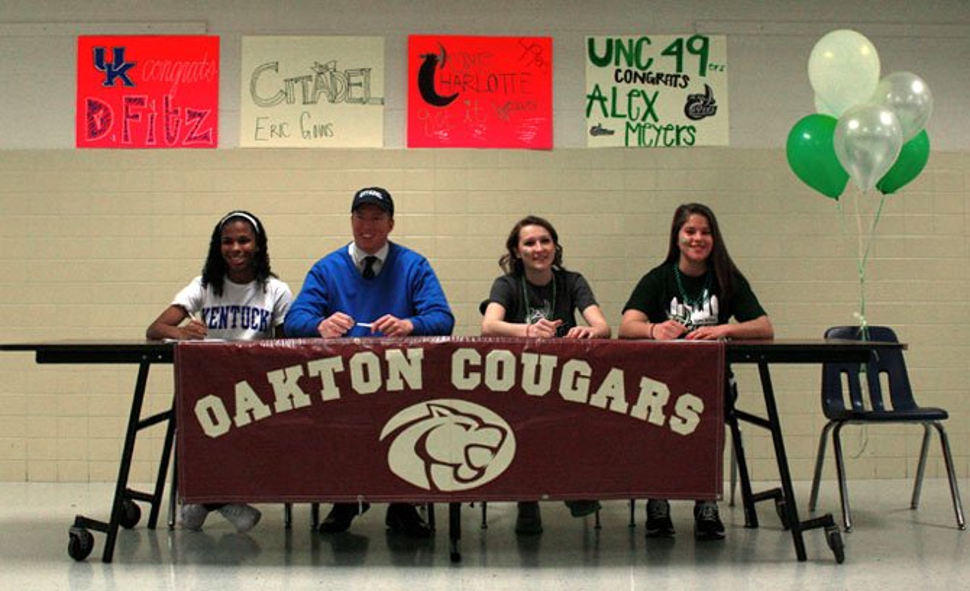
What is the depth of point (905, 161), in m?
4.363
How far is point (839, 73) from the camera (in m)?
4.148
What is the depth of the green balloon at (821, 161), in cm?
430.9
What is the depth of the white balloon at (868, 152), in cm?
397.9
